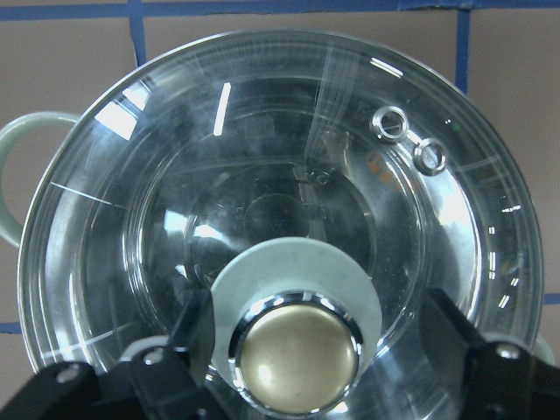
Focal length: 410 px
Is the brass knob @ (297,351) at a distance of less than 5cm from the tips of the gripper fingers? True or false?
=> True
